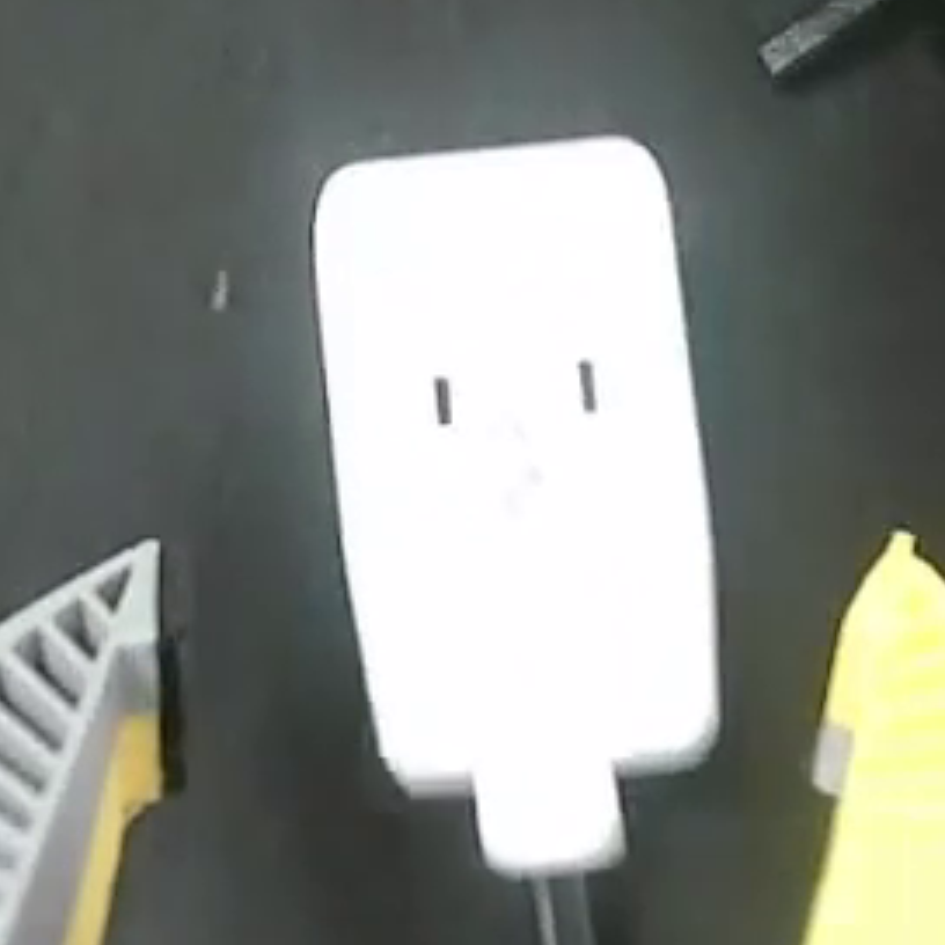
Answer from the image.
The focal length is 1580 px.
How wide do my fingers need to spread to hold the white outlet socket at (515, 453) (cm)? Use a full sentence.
From the image, the width of the white outlet socket at (515, 453) is estimated at 2.9 cm.

